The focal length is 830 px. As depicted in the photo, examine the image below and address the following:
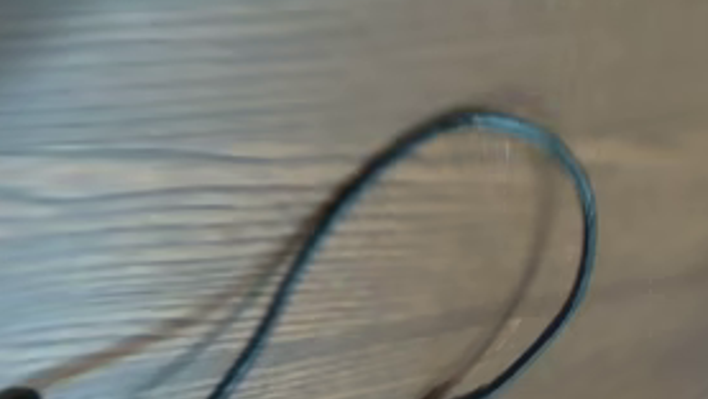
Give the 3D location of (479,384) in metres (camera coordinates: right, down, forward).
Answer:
(0.054, 0.078, 0.355)

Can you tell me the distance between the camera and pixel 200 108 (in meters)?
0.23

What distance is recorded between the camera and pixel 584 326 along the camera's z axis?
37.9 cm

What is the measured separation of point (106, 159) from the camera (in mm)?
219

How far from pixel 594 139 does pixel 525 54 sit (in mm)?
60

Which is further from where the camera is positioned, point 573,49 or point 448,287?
point 448,287

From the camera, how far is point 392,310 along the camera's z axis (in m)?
0.30

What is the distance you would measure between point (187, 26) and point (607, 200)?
20.5cm

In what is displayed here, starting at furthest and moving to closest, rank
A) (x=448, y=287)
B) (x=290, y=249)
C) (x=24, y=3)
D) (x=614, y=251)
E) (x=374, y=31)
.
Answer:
(x=614, y=251) > (x=448, y=287) > (x=290, y=249) > (x=374, y=31) > (x=24, y=3)

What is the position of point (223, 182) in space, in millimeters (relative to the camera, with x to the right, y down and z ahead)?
(-37, -5, 241)

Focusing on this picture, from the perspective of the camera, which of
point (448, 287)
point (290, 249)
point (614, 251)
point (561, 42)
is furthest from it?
point (614, 251)

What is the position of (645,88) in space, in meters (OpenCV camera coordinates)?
(0.117, -0.045, 0.326)

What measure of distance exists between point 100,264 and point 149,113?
0.04 meters

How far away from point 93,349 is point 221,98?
0.265 feet

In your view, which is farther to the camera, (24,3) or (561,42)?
(561,42)

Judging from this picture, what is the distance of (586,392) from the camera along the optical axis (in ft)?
1.34

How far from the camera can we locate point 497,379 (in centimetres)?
36.0

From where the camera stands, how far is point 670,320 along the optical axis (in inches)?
16.59

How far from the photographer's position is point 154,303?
0.812ft

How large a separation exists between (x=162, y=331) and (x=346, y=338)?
0.233 ft

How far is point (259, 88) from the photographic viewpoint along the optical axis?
233 mm

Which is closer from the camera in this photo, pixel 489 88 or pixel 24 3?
pixel 24 3

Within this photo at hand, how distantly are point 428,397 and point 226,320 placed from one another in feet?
0.36
